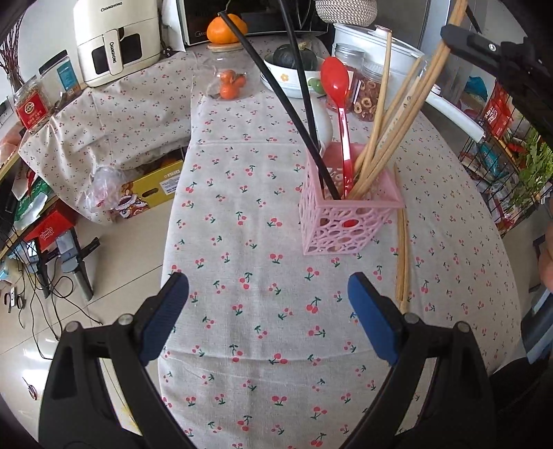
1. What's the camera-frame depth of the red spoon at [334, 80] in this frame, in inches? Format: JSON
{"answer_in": 6.0}
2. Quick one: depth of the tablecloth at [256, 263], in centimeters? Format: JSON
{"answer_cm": 22.4}
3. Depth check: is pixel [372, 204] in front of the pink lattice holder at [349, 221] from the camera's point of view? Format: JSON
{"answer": true}
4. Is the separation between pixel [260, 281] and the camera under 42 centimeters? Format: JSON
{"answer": true}
